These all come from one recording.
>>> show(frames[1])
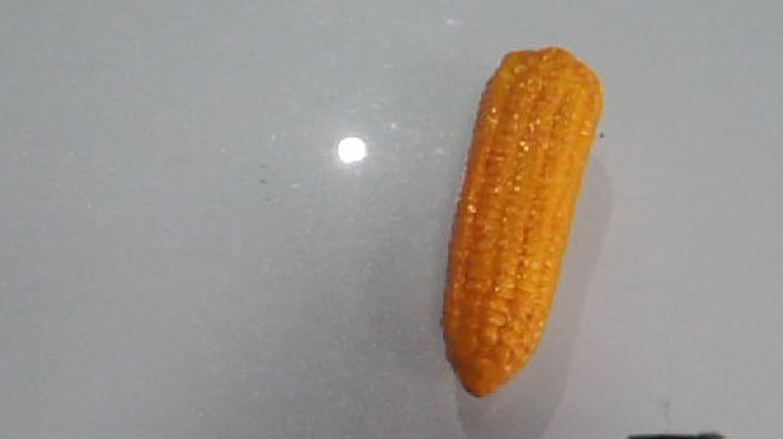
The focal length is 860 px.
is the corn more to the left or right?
Right.
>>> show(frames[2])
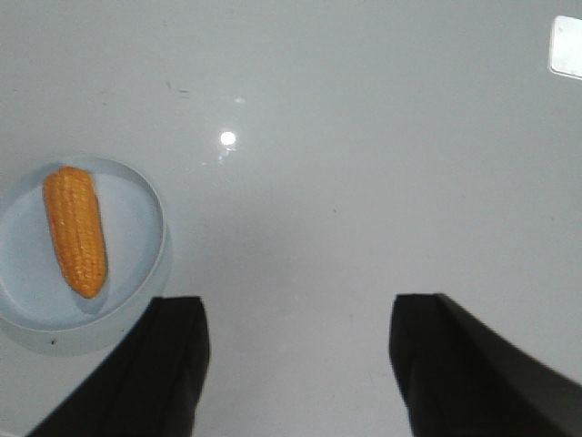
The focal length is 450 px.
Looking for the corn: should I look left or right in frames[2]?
Left.
